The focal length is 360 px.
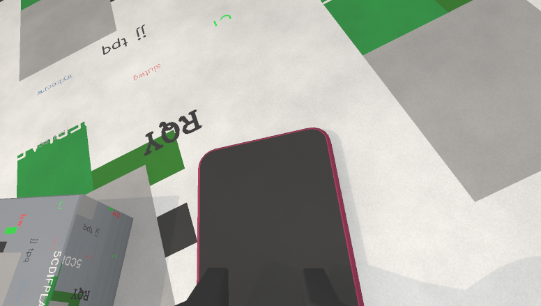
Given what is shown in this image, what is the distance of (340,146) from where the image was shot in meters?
0.18

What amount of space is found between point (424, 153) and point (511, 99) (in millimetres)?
50

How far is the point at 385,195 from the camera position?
16.7cm

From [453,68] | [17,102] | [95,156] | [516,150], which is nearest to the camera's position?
[516,150]

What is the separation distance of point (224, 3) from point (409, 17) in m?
0.13

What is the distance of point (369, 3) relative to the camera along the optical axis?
223mm

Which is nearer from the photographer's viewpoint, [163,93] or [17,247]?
[17,247]

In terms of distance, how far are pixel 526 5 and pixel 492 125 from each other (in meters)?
0.08

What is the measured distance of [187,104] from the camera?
0.746 ft

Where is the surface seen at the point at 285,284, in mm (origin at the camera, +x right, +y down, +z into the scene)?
(6, 56, 154)

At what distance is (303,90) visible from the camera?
207 mm

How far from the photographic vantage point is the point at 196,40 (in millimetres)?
252

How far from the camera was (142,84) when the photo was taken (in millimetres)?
247

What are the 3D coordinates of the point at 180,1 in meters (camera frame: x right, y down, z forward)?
(-0.071, -0.119, 0.278)

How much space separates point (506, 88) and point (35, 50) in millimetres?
345

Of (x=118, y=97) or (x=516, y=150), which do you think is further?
(x=118, y=97)

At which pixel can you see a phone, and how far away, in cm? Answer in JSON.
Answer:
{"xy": [275, 222], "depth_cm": 16.8}

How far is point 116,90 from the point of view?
25.2 centimetres
